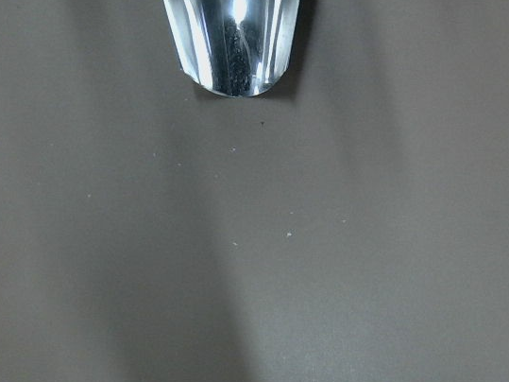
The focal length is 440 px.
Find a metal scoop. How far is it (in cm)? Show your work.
Pixel: (234, 28)
Opposite edges: (172, 34), (294, 34)
Apparent size = 294 - 172 = 122 px
True size: about 7.8 cm
Distance = focal length * true size / apparent size = 440 * 7.8 / 122 = 28.1 cm
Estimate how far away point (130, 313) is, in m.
0.308
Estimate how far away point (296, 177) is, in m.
0.303
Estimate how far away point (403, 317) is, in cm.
30.6
